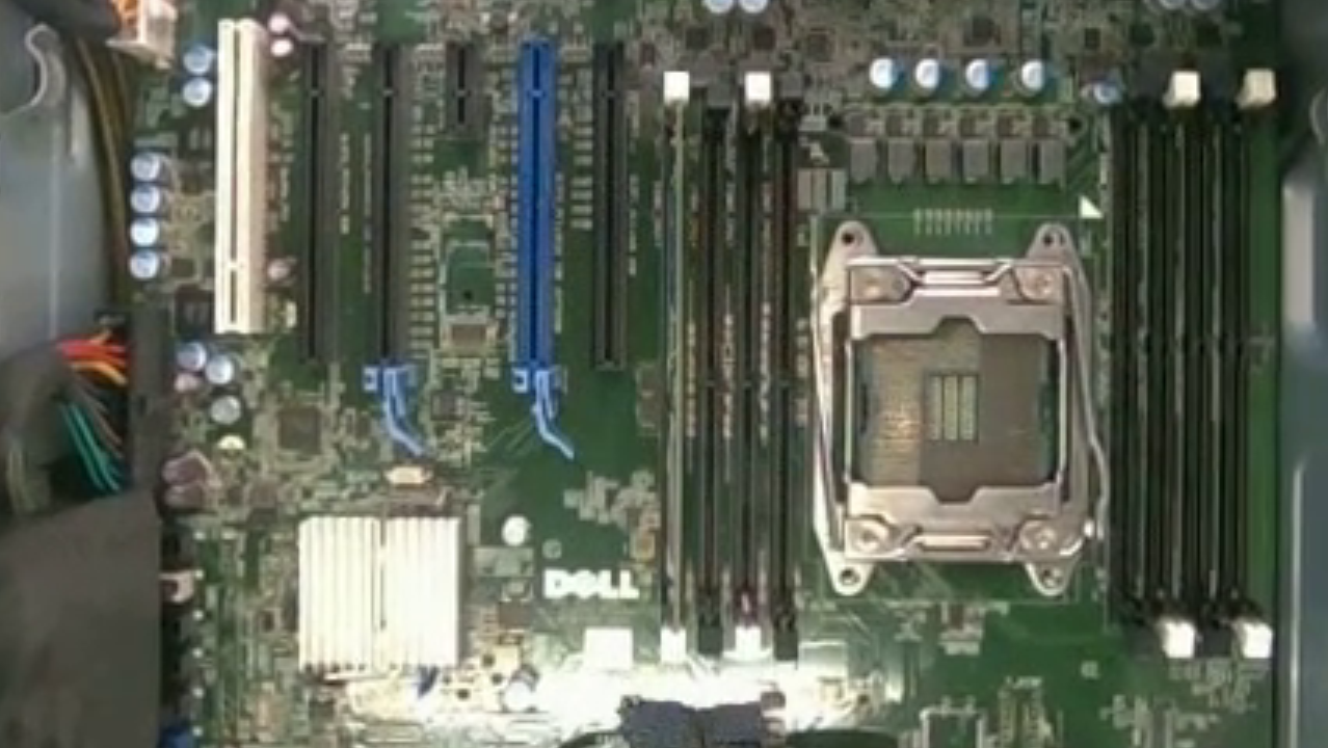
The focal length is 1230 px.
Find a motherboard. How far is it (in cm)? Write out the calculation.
Position in the image: (702, 294)
Edges: (176, 367), (1273, 367)
Size in pixels = 1273 - 176 = 1097 px
Physical size ≈ 30.5 cm
Depth = focal length × physical size / size in pixels = 1230 × 30.5 / 1097 = 34.2 cm
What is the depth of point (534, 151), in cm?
33.9
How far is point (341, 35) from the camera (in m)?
0.348
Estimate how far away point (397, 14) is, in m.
0.347
